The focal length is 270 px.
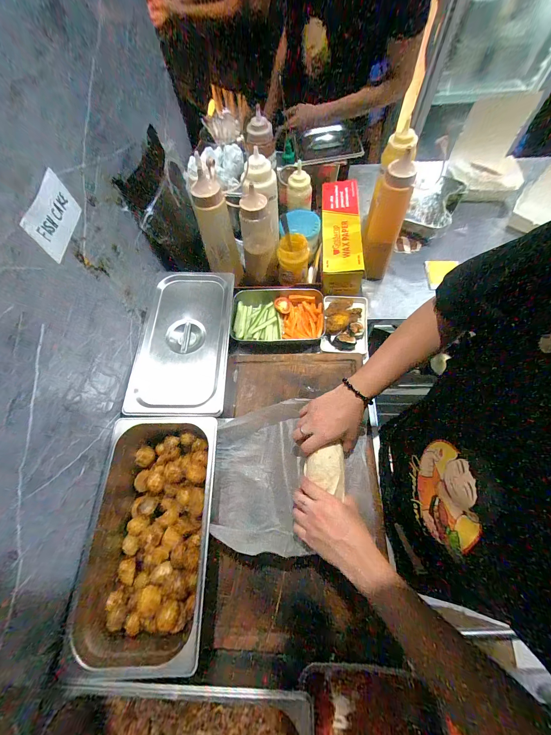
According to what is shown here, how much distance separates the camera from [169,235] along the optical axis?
562mm

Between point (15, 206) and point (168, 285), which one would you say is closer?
point (15, 206)

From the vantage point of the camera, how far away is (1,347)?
277 mm

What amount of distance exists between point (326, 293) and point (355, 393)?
35.2 cm

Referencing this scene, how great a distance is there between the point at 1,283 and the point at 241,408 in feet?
1.32

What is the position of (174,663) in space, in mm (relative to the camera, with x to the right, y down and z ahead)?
(-126, 370, 333)

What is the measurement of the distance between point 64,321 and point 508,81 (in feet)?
6.91

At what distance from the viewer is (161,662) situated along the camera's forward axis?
33.4cm

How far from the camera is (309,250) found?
0.65 metres

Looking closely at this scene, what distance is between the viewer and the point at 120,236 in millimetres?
463

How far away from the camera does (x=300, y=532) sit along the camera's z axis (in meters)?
0.39

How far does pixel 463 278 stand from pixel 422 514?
0.994 ft

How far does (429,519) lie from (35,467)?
468 mm

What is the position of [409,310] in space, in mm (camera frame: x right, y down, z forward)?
(344, -146, 682)

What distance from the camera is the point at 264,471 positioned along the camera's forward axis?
19.44 inches

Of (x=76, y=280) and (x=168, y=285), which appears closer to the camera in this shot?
(x=76, y=280)

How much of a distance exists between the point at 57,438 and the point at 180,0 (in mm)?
1236

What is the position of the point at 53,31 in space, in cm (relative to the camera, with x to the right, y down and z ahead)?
(-27.3, -41.4, 32.8)

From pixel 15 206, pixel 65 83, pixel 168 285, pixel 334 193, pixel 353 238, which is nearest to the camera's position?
pixel 15 206

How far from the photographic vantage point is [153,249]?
0.56 m

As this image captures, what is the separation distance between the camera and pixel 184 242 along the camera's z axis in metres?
0.58

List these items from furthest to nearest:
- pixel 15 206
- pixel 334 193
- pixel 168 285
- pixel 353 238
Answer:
pixel 334 193, pixel 353 238, pixel 168 285, pixel 15 206

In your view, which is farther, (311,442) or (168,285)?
(168,285)
